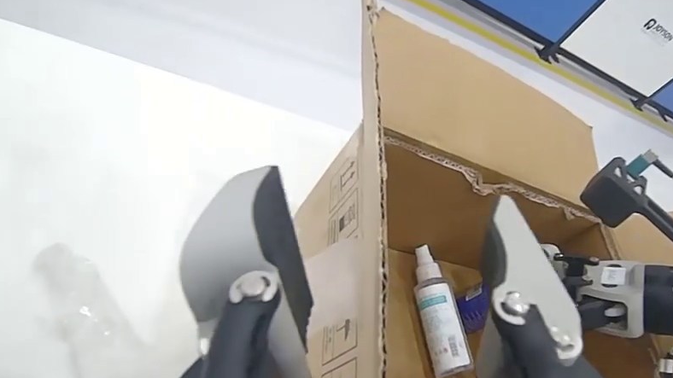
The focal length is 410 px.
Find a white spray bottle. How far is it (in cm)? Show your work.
Pixel: (441, 314)
Opposite edges: (420, 246), (455, 374)
Span in the image = sqrt((455 - 420)^2 + (374 - 246)^2) = 133 px
Real span ≈ 13.6 cm
Distance = focal length * real span / span in the image = 410 * 13.6 / 133 = 41.9 cm
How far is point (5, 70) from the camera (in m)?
0.34
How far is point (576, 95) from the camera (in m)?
3.10
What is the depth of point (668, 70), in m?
3.56
